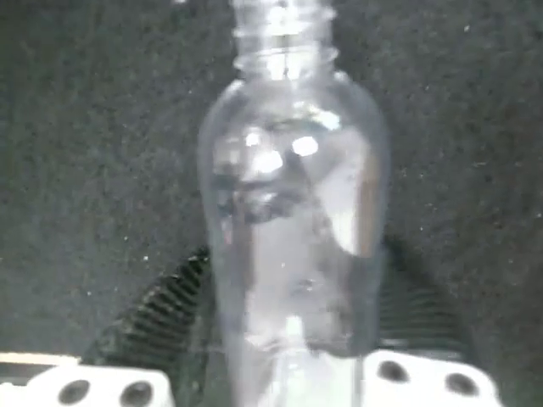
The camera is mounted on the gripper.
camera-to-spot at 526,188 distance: 10.7 cm
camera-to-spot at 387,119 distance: 10.0 cm
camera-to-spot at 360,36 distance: 9.2 cm
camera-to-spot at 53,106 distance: 10.2 cm
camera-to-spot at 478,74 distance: 9.4 cm
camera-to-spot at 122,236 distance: 11.9 cm
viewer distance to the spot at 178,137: 10.4 cm
